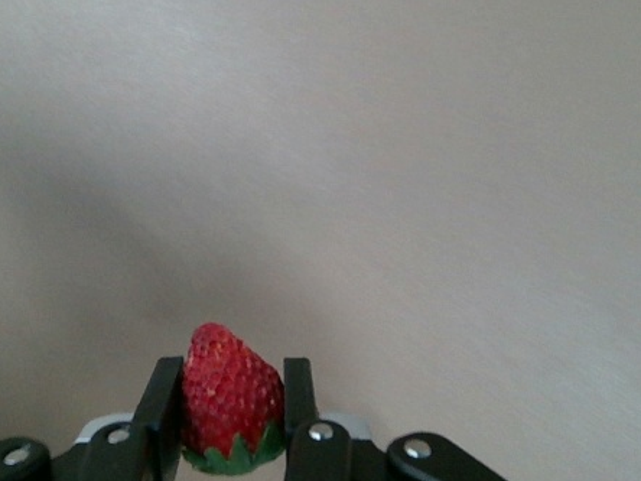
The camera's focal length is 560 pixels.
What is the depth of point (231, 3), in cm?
25.2
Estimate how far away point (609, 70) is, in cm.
22.2
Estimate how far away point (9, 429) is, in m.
0.238
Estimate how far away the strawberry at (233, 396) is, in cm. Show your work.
Actual size ≈ 3.4 cm
Opposite edges: (233, 334), (233, 474)
Size in pixels = 474 - 334 = 140 px
Distance = focal length * actual size / size in pixels = 560 * 3.4 / 140 = 13.6 cm
